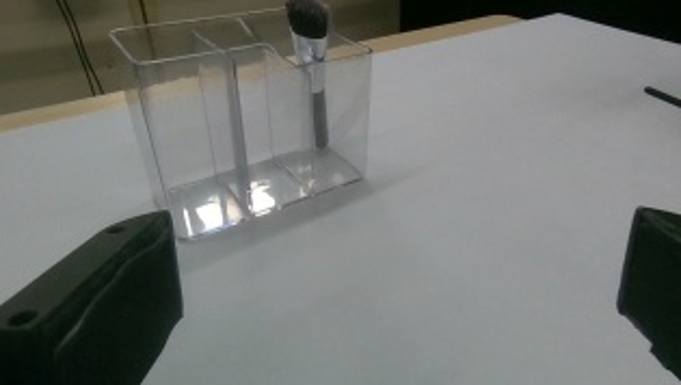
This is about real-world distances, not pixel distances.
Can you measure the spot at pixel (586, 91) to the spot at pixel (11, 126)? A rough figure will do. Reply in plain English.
About 53cm apart.
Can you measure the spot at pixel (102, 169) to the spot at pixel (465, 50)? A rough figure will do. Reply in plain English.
About 41cm apart.
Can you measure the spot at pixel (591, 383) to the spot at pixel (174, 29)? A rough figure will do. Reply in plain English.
About 26cm apart.
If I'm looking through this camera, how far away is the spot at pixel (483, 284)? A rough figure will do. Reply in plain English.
It's about 23cm away.
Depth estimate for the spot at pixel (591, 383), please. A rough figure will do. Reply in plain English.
19cm from the camera.
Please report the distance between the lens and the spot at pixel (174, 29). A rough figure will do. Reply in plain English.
25cm or so.
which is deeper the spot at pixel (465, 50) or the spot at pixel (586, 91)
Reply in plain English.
The farther one is the spot at pixel (465, 50).
